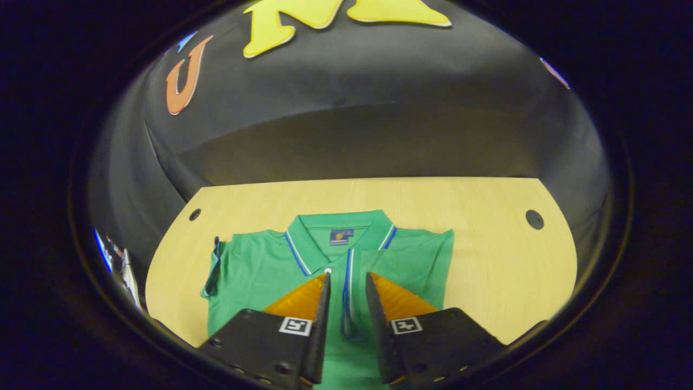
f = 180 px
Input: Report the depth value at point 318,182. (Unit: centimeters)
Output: 39.1 centimeters from the camera.
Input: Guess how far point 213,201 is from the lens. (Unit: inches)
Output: About 15.9 inches.
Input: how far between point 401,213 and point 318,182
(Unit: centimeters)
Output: Estimated: 20.5 centimeters.
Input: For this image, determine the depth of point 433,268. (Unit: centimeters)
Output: 18.6 centimeters.
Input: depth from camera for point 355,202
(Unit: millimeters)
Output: Roughly 322 millimeters from the viewpoint.
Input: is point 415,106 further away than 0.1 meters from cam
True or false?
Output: True
